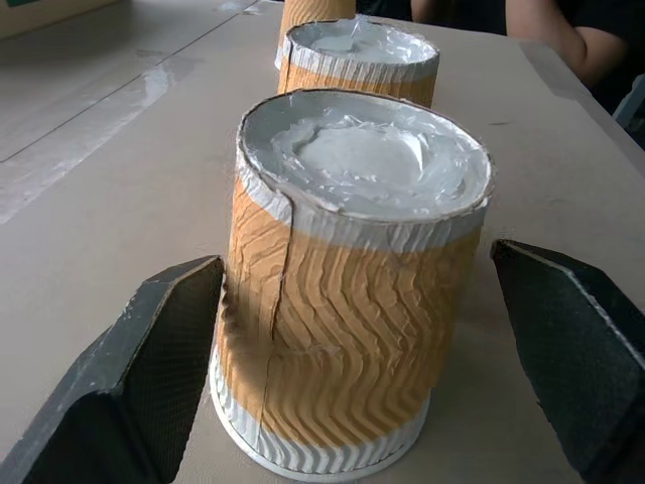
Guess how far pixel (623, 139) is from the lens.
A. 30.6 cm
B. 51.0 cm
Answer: A
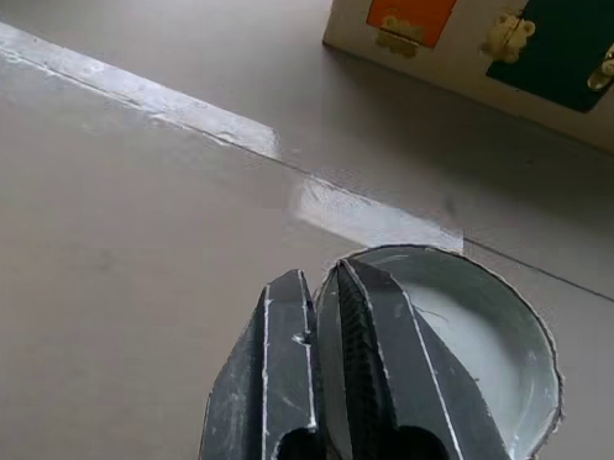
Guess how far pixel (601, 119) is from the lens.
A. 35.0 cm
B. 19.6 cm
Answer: A
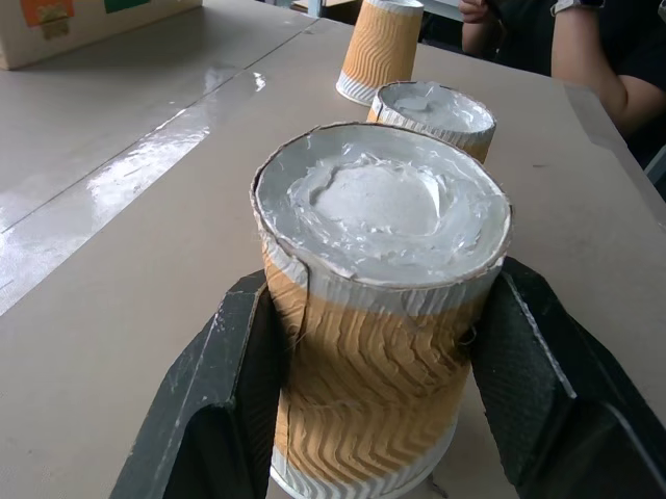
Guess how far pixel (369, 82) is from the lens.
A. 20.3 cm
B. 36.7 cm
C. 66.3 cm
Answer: B
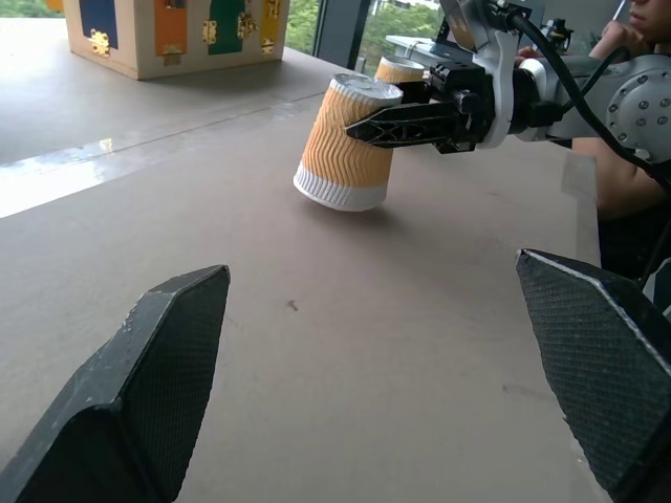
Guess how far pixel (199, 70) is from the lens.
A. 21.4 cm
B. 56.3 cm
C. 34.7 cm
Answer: B
